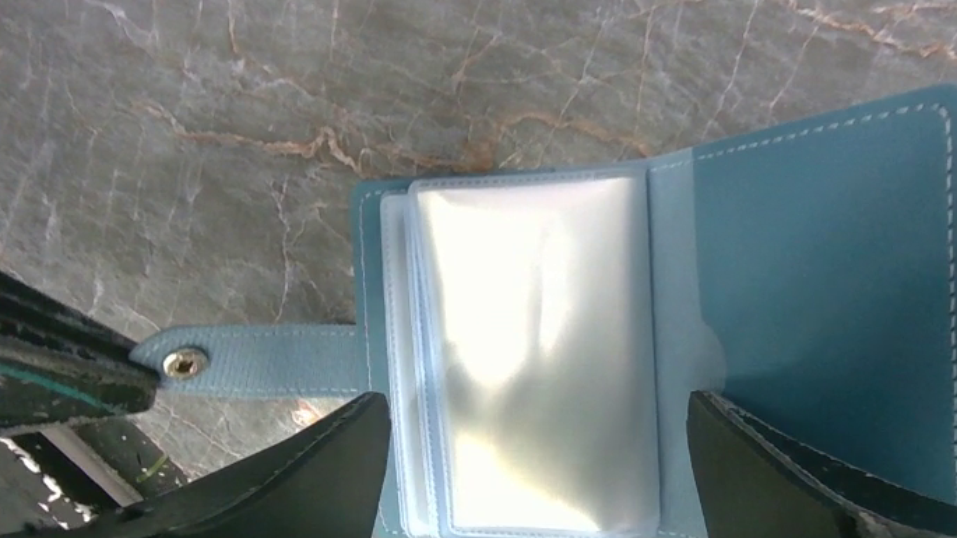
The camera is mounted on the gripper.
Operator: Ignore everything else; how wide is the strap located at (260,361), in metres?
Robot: 0.020 metres
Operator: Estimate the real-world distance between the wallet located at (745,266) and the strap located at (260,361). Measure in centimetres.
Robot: 12.5 centimetres
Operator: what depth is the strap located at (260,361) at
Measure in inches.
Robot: 6.3 inches
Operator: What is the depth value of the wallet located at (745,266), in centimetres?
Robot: 13.3 centimetres
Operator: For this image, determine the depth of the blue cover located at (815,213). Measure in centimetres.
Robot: 12.1 centimetres
